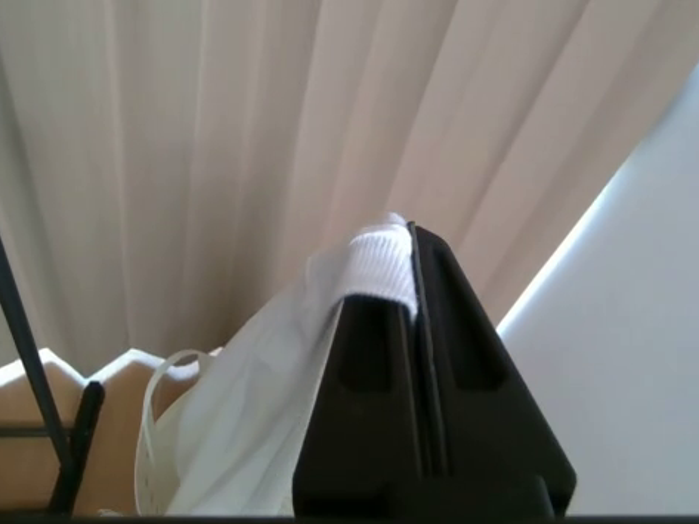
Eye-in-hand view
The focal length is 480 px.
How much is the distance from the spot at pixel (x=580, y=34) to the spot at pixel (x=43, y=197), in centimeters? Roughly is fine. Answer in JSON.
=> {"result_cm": 90}
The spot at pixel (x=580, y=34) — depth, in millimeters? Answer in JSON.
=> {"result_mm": 722}
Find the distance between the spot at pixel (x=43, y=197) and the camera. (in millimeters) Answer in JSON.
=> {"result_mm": 820}
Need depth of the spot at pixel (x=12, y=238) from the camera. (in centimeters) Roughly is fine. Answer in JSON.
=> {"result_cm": 90}
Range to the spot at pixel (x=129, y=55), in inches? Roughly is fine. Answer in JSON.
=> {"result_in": 28}
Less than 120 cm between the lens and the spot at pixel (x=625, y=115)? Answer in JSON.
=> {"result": true}
